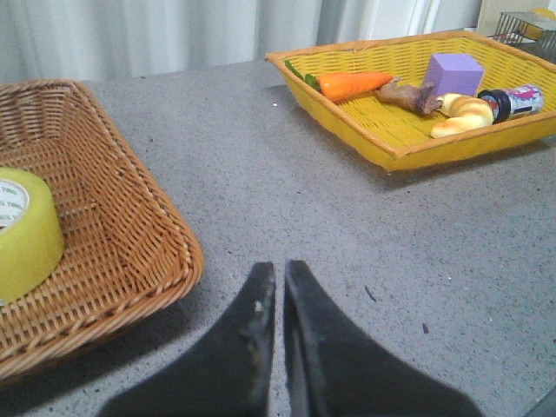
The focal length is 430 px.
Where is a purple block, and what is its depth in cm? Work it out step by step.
Location: (454, 73)
Edge pixels: (427, 74), (483, 75)
Size in the image = √((483 − 427)² + (75 − 74)²) = 56 px
Actual size ≈ 7.8 cm
Distance = focal length × actual size / size in the image = 430 × 7.8 / 56 = 59.9 cm
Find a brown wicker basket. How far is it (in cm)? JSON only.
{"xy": [132, 260], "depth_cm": 33.2}
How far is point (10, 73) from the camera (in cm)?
58.2
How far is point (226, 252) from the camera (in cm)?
37.8
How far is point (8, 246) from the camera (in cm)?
28.1
